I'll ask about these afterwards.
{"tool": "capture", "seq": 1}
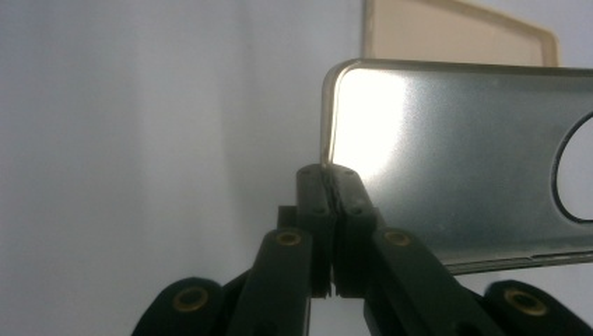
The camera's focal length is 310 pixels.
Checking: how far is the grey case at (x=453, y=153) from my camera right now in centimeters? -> 11.4 cm
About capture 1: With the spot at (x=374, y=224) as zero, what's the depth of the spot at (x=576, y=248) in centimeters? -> 6.9 cm
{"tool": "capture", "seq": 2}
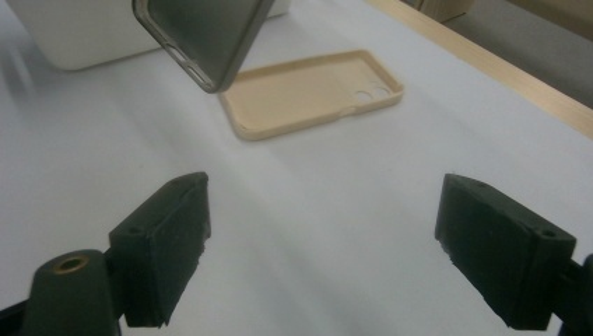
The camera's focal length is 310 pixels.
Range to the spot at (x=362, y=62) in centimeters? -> 33.3 cm
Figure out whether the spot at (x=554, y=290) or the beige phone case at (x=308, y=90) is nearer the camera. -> the spot at (x=554, y=290)
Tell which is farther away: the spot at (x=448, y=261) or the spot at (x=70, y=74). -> the spot at (x=70, y=74)
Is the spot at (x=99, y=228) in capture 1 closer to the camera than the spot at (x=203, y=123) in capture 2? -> yes
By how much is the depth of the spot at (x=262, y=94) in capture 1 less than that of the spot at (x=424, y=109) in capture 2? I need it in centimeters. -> 11.0 cm
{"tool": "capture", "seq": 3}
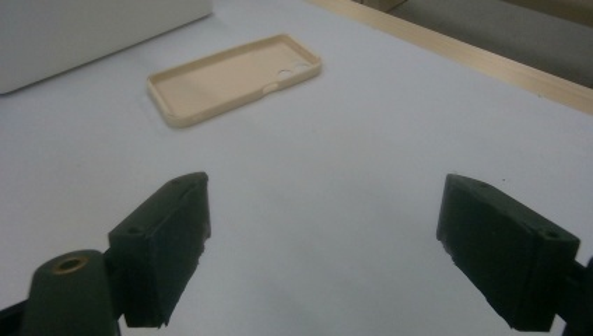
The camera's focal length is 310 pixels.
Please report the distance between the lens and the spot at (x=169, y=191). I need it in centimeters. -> 8.3 cm
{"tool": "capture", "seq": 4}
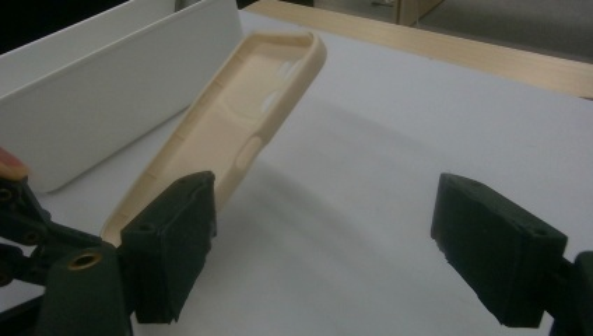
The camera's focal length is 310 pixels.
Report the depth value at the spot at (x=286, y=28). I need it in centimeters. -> 44.7 cm
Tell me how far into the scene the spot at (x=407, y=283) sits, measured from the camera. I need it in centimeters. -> 18.7 cm
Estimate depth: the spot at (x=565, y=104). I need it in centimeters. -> 26.5 cm
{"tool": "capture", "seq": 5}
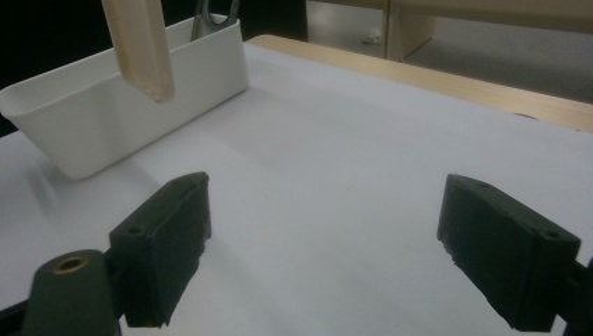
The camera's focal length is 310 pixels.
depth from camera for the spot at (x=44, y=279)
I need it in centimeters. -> 5.6 cm
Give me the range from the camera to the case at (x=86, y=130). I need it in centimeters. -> 32.0 cm
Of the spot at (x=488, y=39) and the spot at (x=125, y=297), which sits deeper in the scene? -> the spot at (x=488, y=39)
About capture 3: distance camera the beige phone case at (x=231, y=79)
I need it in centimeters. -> 31.4 cm
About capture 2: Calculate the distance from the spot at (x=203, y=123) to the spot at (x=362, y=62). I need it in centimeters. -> 18.7 cm
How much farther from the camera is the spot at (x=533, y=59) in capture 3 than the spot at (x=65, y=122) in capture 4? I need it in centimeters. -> 139.3 cm
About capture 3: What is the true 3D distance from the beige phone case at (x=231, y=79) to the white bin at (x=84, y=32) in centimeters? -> 15.1 cm
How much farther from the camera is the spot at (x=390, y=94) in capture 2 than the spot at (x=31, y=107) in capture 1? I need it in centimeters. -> 15.2 cm
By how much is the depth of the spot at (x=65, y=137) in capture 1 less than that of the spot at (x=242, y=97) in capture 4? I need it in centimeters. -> 4.8 cm
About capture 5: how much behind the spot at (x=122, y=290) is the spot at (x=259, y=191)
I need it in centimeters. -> 23.6 cm
